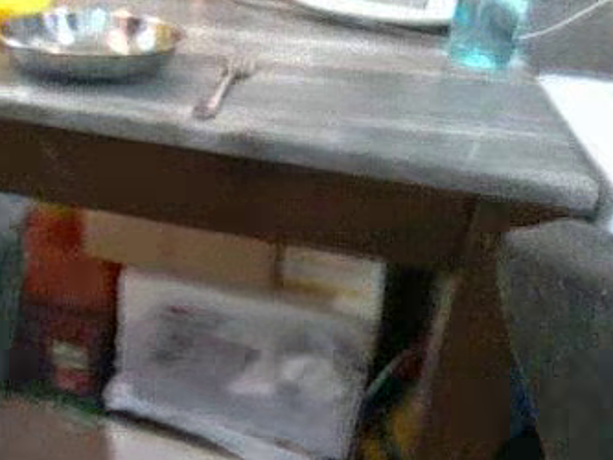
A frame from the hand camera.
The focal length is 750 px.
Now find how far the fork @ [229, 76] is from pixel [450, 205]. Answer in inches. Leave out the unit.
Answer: 8.1
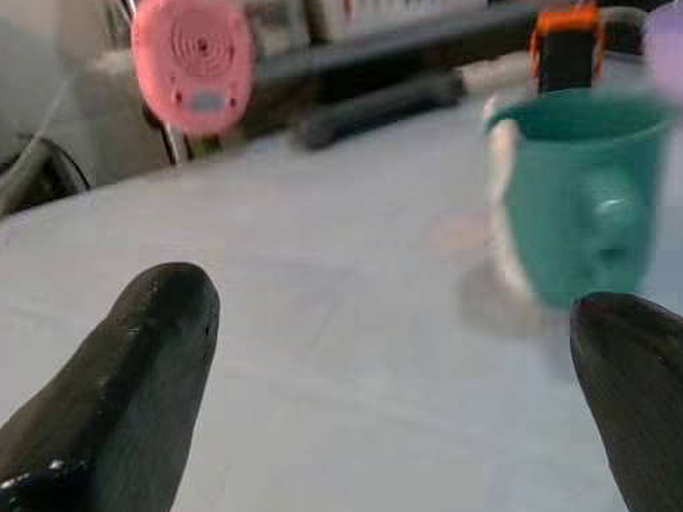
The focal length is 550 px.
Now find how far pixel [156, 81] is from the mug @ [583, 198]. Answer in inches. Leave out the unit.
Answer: 18.2
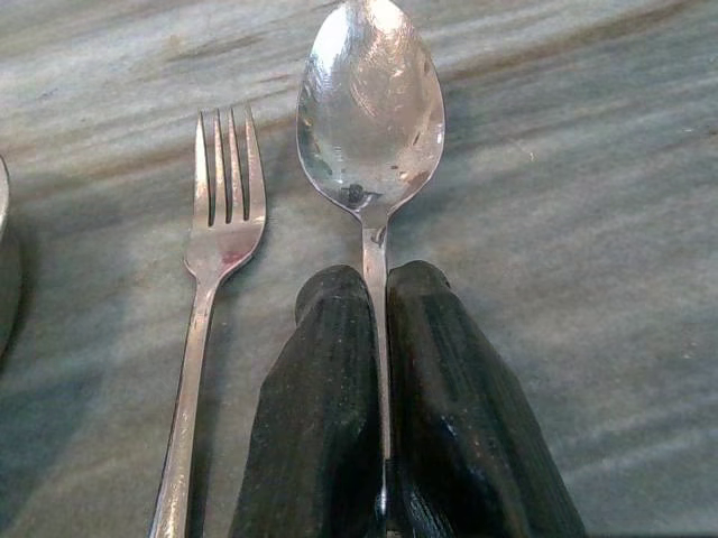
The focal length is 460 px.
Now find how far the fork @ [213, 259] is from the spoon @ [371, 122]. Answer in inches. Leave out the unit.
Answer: 2.2
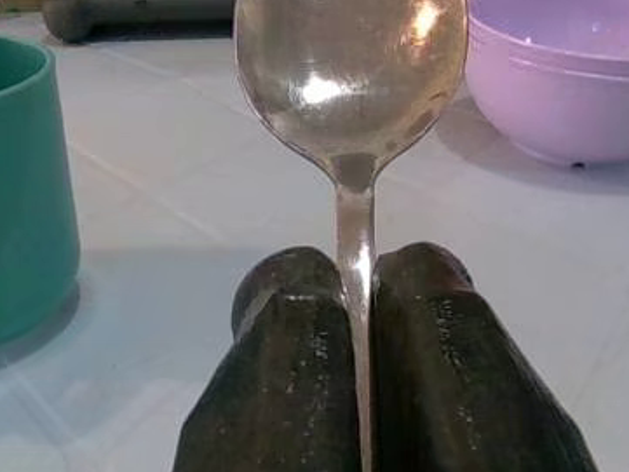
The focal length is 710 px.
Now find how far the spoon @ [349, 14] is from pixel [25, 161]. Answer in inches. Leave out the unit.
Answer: 4.9
